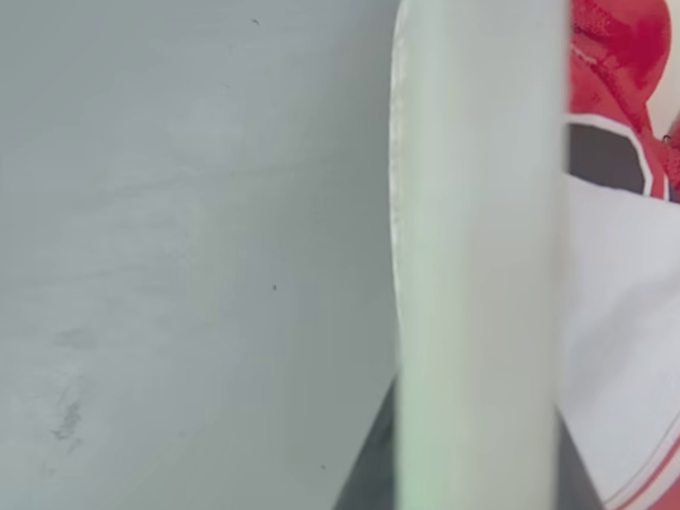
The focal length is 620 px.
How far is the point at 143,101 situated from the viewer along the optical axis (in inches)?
10.43

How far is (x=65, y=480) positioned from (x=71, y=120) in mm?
141

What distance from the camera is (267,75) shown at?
0.833ft

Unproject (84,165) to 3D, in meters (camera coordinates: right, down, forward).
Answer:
(-0.096, -0.034, 0.271)

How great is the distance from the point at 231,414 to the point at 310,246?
7.7 centimetres

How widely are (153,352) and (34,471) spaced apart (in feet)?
0.212

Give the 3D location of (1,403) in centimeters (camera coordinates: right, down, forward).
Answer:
(-13.0, 5.9, 27.0)

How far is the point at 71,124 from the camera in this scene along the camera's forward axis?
26.8cm

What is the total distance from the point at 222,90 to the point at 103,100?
4.5 centimetres

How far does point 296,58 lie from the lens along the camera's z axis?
0.247m

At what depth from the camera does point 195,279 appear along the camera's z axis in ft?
0.881

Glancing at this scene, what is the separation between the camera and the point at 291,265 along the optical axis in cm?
25.3

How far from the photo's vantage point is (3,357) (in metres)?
0.275

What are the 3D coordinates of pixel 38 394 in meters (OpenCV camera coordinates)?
(-0.117, 0.056, 0.271)

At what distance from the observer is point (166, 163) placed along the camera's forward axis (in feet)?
0.881

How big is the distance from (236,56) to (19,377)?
15.3cm

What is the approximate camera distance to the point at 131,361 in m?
0.271

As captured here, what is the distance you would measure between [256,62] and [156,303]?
0.339ft
